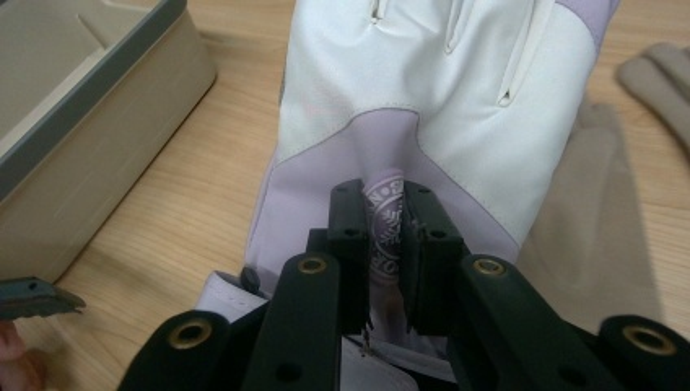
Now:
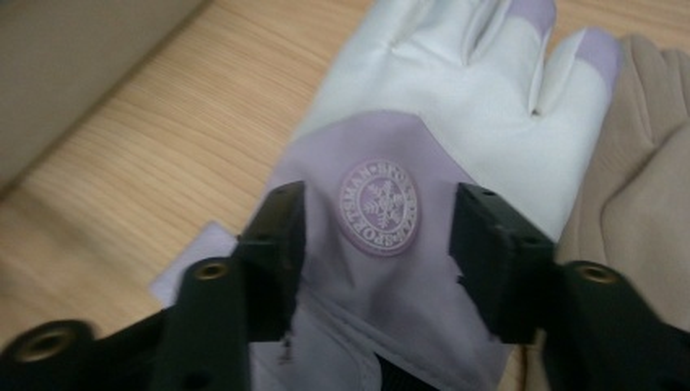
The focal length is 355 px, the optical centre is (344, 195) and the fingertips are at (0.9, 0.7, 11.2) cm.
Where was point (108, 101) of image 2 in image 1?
[147, 172]
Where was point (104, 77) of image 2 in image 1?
[144, 155]
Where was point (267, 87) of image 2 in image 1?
[269, 145]
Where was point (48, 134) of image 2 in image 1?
[107, 204]
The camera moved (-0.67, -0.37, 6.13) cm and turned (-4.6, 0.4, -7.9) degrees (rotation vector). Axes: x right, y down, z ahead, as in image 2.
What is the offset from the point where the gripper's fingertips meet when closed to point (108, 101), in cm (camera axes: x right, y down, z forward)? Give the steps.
In image 1: (147, 172)
Lens distortion: small
Corrected for the turn = (147, 172) rotated by (4.6, -0.4, 7.9) degrees = (149, 116)
Parallax in x = 149 - 108 = 41 px
Pixels from centre = 149 - 344 = -195 px
Depth = (focal length × move right - pixels from centre × move ahead) / parallax = (355 × (-0.67) - (-195) × 6.13) / 41 = (-237.85 - (-1195.35)) / 41 = 957.5 / 41 = 23.4 cm
Right of the camera ≈ -15.7 cm
Down from the camera ≈ -6.2 cm
Offset = (right, down, depth) - fingertips = (-15.7, -6.2, 23.4) - (0.9, 0.7, 11.2) = (-16.6, -6.9, 12.2) cm
Would the fingertips close on that exact spot? no
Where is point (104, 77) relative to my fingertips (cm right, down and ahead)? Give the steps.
In image 1: (144, 155)
Lens distortion: small
Corrected for the turn = (144, 155) rotated by (4.6, -0.4, 7.9) degrees = (147, 98)
Parallax in x = 147 - 104 = 43 px
Pixels from centre = 147 - 344 = -197 px
Depth = (focal length × move right - pixels from centre × move ahead) / parallax = (355 × (-0.67) - (-197) × 6.13) / 43 = (-237.85 - (-1207.61)) / 43 = 969.76 / 43 = 22.6 cm
Right of the camera = (x - centre x) × depth / focal length = (104 - 344) × 22.6 / 355 = -15.3 cm
Down from the camera = (y - centre y) × depth / focal length = (77 - 195) × 22.6 / 355 = -7.5 cm
Offset = (right, down, depth) - fingertips = (-15.3, -7.5, 22.6) - (0.9, 0.7, 11.2) = (-16.2, -8.2, 11.4) cm
Would the fingertips close on that exact spot? no
